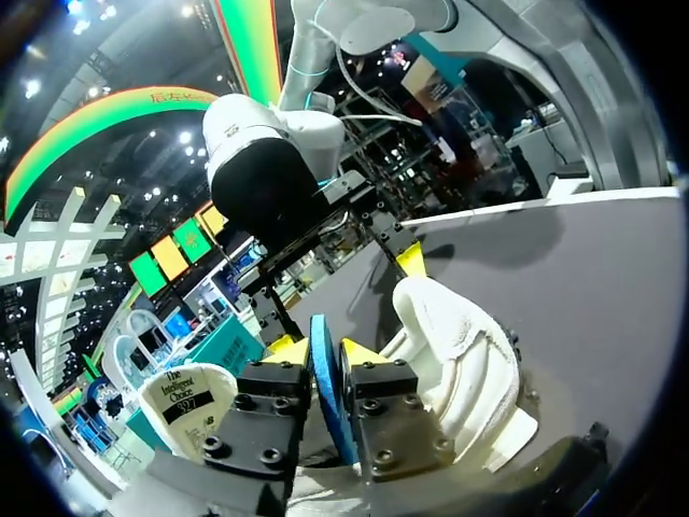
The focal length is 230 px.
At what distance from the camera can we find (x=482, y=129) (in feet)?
5.04

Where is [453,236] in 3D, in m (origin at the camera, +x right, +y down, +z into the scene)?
(0.237, -0.040, 0.413)

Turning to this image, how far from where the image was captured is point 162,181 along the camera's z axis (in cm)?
426.9

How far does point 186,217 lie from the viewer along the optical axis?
5.63 metres

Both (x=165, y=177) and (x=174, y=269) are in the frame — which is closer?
(x=165, y=177)

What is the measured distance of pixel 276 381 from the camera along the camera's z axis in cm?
7.3

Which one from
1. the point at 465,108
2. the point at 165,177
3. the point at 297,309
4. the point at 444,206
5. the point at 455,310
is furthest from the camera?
the point at 165,177

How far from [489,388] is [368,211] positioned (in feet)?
0.46

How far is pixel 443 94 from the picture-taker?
3.23 metres

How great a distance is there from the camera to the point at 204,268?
5.83 meters

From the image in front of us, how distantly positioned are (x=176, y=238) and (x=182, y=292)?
1.58 metres

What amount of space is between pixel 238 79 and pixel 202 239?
4477 mm

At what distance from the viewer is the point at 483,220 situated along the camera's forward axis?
1.187ft

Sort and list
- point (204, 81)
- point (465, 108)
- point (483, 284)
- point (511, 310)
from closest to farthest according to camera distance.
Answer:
point (511, 310) < point (483, 284) < point (465, 108) < point (204, 81)

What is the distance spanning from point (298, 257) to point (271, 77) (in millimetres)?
5381

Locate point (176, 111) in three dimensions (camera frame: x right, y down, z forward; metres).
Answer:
(-3.197, -2.909, 3.012)

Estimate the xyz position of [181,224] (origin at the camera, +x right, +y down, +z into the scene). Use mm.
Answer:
(-4540, -944, 5566)

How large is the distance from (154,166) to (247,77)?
294.1 centimetres

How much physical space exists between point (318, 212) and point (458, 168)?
3846mm

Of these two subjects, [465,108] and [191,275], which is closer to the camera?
[465,108]

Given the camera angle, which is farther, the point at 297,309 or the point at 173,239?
the point at 173,239

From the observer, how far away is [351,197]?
0.546 feet

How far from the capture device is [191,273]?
566.4cm
